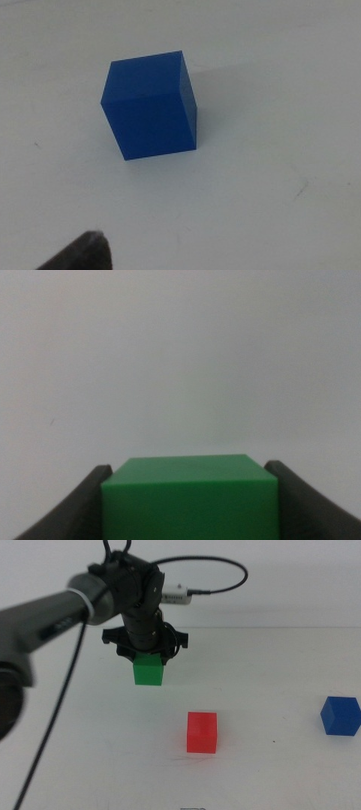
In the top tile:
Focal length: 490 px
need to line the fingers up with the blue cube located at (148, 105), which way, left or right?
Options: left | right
left
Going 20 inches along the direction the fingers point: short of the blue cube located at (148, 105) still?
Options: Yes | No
No
